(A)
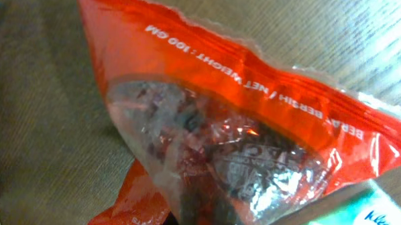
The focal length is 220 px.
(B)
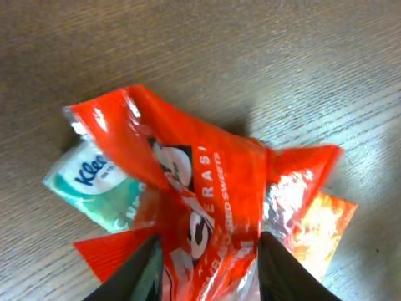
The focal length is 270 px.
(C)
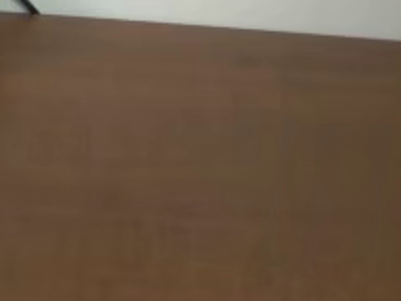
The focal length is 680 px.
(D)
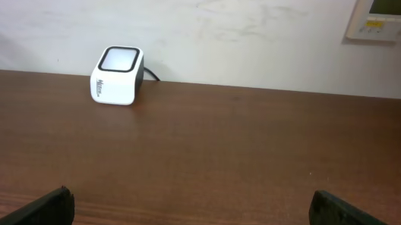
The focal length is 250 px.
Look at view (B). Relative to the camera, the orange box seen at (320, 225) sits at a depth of 16.9 cm.
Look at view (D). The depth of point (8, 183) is 30.0 cm.
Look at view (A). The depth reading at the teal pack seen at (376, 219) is 11.3 cm.
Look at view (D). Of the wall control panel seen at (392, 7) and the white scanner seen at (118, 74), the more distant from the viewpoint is the wall control panel.
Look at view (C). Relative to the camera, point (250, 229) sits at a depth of 39.0 cm.
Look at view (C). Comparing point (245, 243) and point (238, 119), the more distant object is point (238, 119).
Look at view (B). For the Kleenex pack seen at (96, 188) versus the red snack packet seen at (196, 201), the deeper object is the Kleenex pack.
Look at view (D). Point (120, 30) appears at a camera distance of 57.9 cm.
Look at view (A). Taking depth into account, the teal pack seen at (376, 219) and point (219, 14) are 13.3 cm apart.
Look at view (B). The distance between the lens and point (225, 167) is 10.5 cm.
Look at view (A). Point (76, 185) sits 15.0 cm from the camera.
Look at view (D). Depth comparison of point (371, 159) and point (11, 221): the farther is point (371, 159).
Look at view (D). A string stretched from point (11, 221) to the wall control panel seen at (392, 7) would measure 74.2 cm.
